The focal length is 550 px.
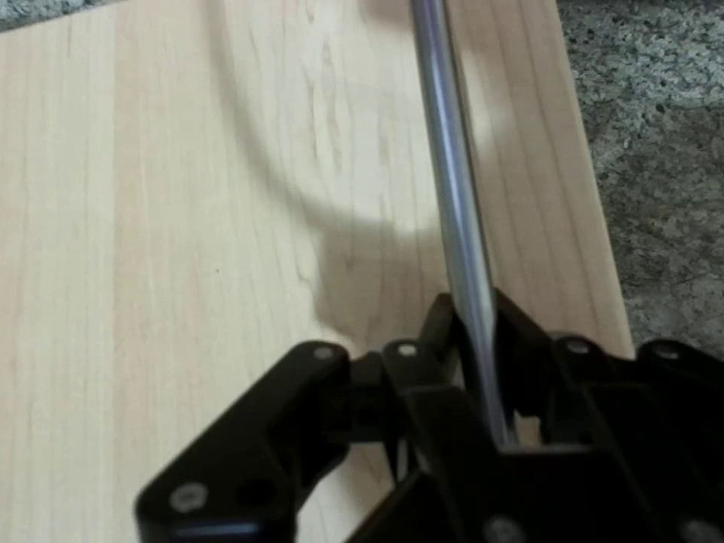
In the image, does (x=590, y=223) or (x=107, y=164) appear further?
(x=107, y=164)

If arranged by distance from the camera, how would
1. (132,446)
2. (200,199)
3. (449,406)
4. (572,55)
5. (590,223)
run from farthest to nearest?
(572,55) > (200,199) > (132,446) > (590,223) > (449,406)

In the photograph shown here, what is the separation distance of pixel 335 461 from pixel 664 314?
0.538 metres

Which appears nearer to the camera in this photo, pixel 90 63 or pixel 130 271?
pixel 130 271

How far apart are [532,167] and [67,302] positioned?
0.635ft

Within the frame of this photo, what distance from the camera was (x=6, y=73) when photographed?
25.4 centimetres

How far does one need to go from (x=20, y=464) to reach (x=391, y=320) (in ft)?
0.505

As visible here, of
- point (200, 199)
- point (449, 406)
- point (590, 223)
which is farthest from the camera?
point (200, 199)

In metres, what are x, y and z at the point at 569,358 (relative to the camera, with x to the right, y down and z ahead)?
(0.046, 0.019, 0.122)

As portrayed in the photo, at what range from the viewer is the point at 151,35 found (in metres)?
0.264

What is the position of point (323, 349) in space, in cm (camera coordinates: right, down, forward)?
(-0.9, 1.8, 12.4)

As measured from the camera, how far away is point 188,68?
0.263 m

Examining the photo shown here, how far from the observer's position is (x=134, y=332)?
0.231 metres

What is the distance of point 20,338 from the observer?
0.741 ft

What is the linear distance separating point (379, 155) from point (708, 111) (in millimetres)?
549

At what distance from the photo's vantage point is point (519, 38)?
213 millimetres

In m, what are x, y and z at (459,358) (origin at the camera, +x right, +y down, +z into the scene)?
(0.027, 0.024, 0.149)

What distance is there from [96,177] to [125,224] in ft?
0.084

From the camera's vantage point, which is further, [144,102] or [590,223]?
[144,102]

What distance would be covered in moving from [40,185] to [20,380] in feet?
0.273

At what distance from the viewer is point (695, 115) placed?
0.622 m

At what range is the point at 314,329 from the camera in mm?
236

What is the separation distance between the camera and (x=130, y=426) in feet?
0.724
